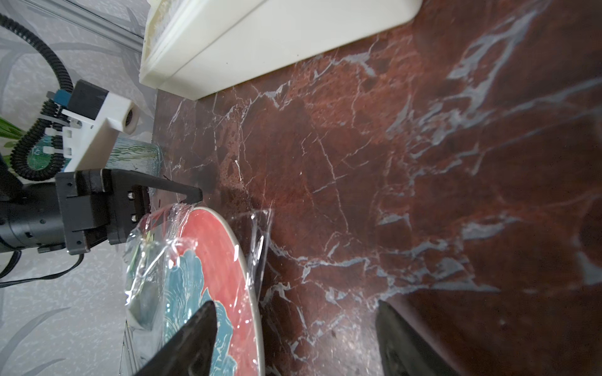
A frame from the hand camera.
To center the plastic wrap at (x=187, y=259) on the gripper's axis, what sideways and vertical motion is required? Left by 0.135 m and down by 0.101 m.
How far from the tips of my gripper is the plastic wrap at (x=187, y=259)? Roughly 0.216 m.
